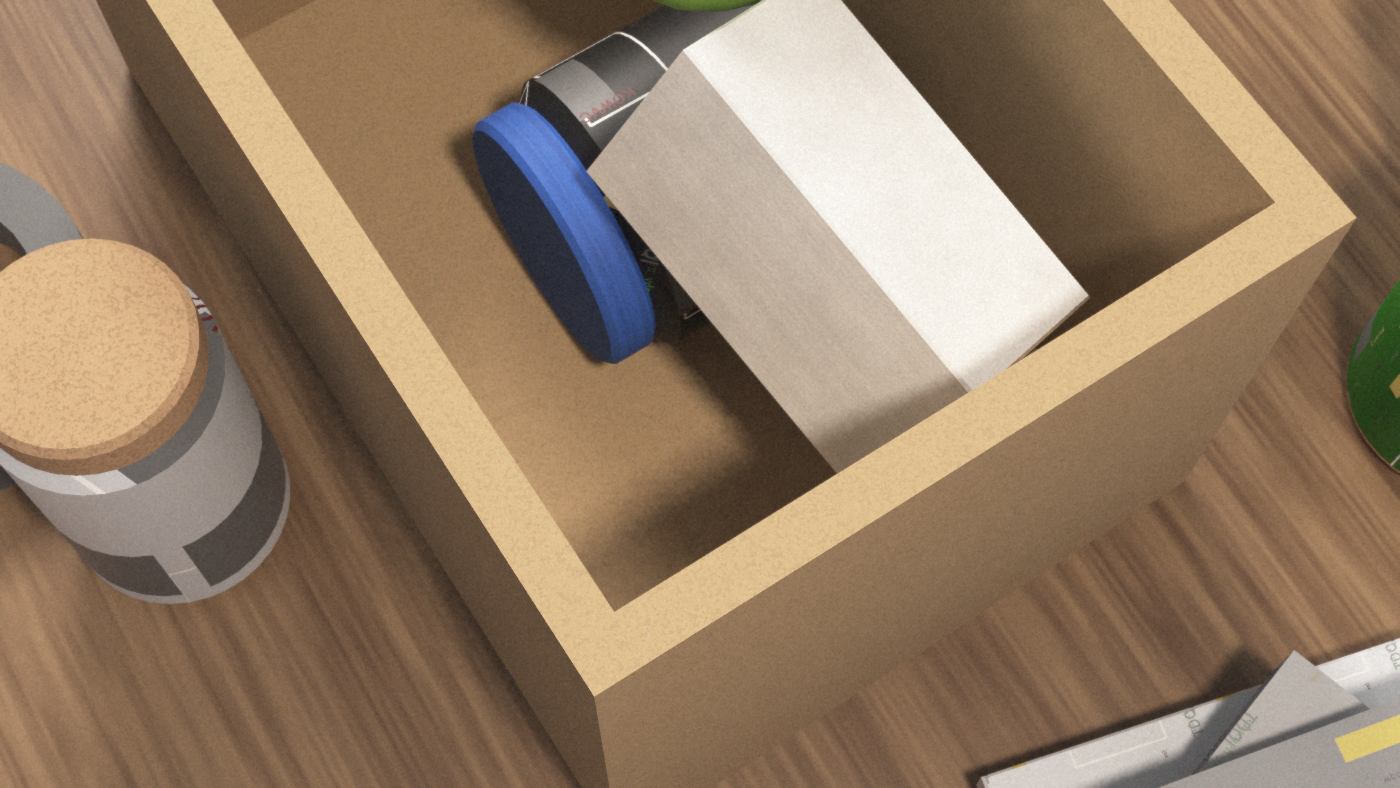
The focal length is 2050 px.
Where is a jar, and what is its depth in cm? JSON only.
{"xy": [134, 423], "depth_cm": 49.1}
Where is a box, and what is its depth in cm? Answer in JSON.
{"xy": [831, 225], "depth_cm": 48.1}
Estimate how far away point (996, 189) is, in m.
0.508
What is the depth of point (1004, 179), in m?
0.581
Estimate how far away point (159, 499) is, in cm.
52.0
